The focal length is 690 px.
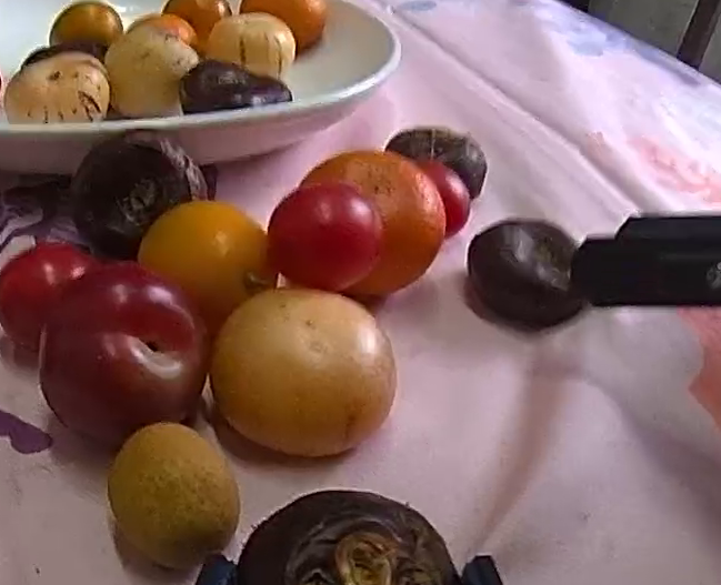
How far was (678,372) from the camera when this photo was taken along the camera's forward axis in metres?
0.197

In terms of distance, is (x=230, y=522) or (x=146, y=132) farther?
(x=146, y=132)

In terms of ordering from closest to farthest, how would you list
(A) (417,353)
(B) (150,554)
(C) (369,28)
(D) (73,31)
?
(B) (150,554) < (A) (417,353) < (D) (73,31) < (C) (369,28)

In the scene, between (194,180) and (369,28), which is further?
(369,28)

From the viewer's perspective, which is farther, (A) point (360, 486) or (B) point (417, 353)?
(B) point (417, 353)

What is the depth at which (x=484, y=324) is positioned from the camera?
0.206 meters

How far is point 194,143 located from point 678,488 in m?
0.181

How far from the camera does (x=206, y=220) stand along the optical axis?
0.580 ft

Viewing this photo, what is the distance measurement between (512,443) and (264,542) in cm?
7.9

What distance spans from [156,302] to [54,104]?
0.407 feet

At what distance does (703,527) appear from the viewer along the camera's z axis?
0.487 ft

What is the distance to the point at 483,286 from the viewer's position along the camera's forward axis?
0.210 m

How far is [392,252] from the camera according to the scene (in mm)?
195

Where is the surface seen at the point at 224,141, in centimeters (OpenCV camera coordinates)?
(-4.6, -5.3, 22.9)

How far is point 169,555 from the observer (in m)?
0.119

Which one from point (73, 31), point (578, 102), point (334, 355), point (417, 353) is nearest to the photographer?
point (334, 355)

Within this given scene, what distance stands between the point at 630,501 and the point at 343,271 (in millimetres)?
91

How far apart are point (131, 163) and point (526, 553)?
15.2 cm

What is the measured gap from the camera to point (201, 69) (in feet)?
0.809

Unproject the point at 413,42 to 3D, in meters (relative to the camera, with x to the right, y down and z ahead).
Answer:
(0.035, -0.166, 0.430)

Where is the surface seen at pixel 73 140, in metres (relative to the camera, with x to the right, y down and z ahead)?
(-0.090, -0.051, 0.201)

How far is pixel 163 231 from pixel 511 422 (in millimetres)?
105

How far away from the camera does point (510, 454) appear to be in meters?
0.164
